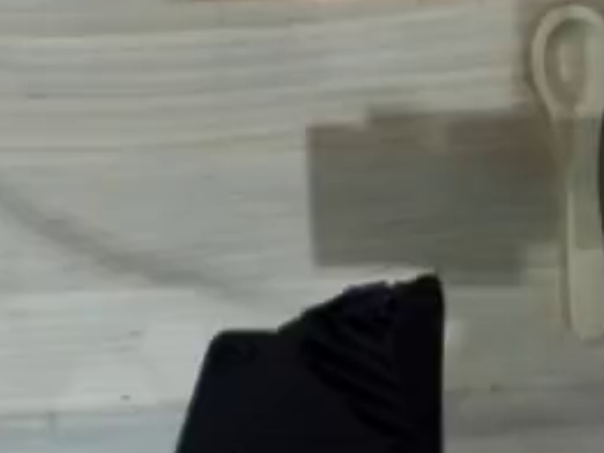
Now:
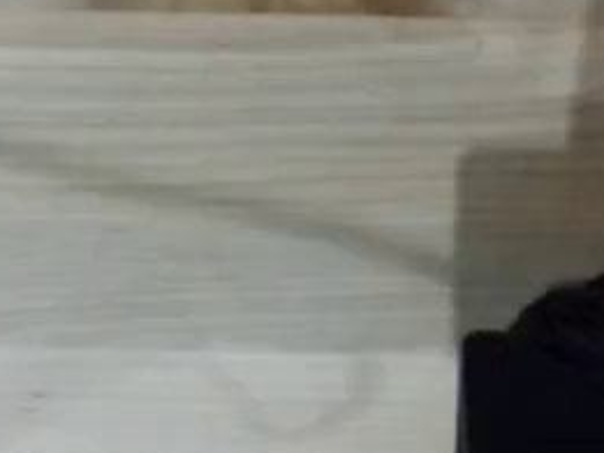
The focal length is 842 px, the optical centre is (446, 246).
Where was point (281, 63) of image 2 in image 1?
[335, 31]
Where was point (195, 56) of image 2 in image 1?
[271, 30]
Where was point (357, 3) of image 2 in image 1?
out of view
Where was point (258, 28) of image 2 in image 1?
[318, 6]
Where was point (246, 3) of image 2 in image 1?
out of view
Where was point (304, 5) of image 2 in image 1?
out of view
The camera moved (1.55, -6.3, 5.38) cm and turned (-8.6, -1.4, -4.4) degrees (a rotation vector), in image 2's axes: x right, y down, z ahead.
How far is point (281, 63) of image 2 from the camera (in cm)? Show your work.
In image 1: (335, 31)
Lens distortion: small
Without the rotation = (335, 31) rotated by (8.6, 1.4, 4.4) degrees = (373, -117)
Parallax in y = -117 - 63 = -180 px
Pixels from centre = -117 - 246 = -363 px
Depth = (focal length × move down - pixels from centre × move ahead) / parallax = (842 × (-6.3) - (-363) × 5.38) / (-180) = (-5304.6 - (-1952.94)) / (-180) = -3351.66 / (-180) = 18.6 cm
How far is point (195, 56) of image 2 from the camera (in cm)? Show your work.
In image 1: (271, 30)
Lens distortion: small
Without the rotation = (271, 30) rotated by (8.6, 1.4, 4.4) degrees = (307, -123)
Parallax in y = -123 - 56 = -179 px
Pixels from centre = -123 - 246 = -369 px
Depth = (focal length × move down - pixels from centre × move ahead) / parallax = (842 × (-6.3) - (-369) × 5.38) / (-179) = (-5304.6 - (-1985.22)) / (-179) = -3319.38 / (-179) = 18.5 cm
